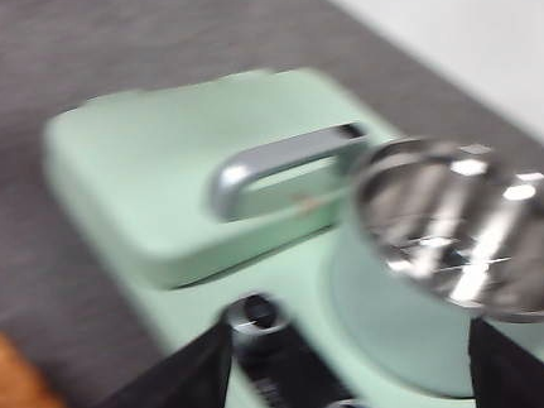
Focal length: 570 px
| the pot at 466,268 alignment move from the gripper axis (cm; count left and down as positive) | [-8, 12] |
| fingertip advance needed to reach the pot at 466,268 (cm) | 26 |
